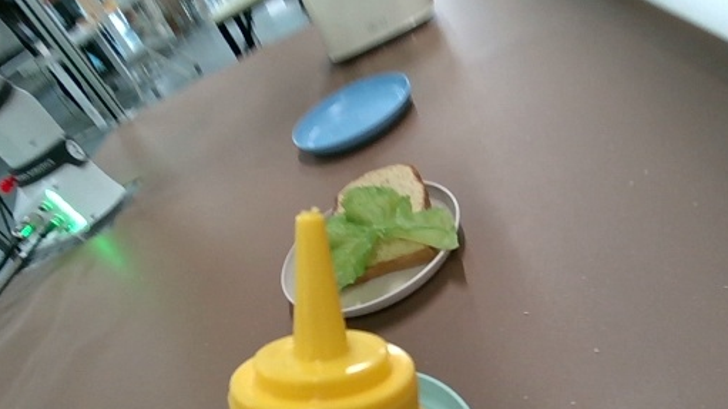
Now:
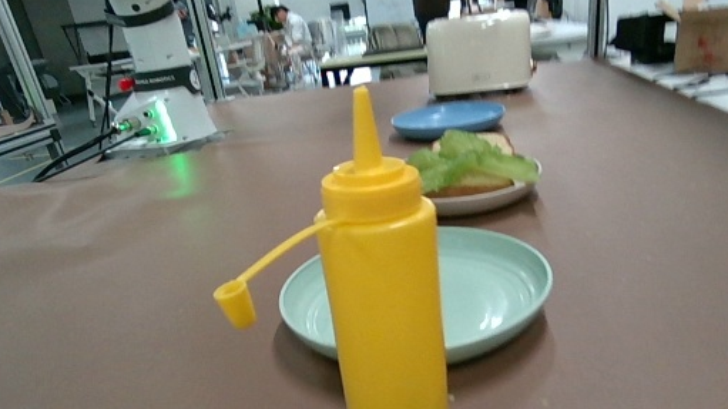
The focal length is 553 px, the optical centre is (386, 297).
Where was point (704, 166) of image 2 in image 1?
[642, 131]
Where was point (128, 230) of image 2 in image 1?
[62, 405]
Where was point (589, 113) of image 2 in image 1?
[503, 50]
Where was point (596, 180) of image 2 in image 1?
[525, 191]
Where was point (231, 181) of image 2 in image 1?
[150, 284]
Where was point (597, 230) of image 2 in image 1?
[536, 301]
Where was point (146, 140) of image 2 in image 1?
[55, 233]
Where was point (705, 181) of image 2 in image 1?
[647, 166]
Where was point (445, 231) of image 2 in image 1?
hidden
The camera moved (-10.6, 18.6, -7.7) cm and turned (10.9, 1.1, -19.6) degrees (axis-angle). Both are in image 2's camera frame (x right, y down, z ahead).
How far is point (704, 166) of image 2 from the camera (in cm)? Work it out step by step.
In image 1: (642, 131)
Lens distortion: small
With the camera's turn undone = (642, 131) rotated by (-10.9, -1.1, 19.6) degrees = (646, 329)
Disparity in y = 329 - 166 = 163 px
Pixels from centre = 329 - 297 = 32 px
Depth = (focal length * move down - pixels from centre * move ahead) / disparity = (553 * 18.6 - 32 * (-7.7)) / 163 = (10285.8 - (-246.4)) / 163 = 10532.2 / 163 = 64.6 cm
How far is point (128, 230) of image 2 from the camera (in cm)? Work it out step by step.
In image 1: (62, 405)
Lens distortion: small
With the camera's turn undone = (62, 405) rotated by (-10.9, -1.1, 19.6) degrees = (-1, 394)
Disparity in y = 394 - 230 = 164 px
Pixels from centre = 394 - 297 = 97 px
Depth = (focal length * move down - pixels from centre * move ahead) / disparity = (553 * 18.6 - 97 * (-7.7)) / 164 = (10285.8 - (-746.9)) / 164 = 11032.7 / 164 = 67.3 cm
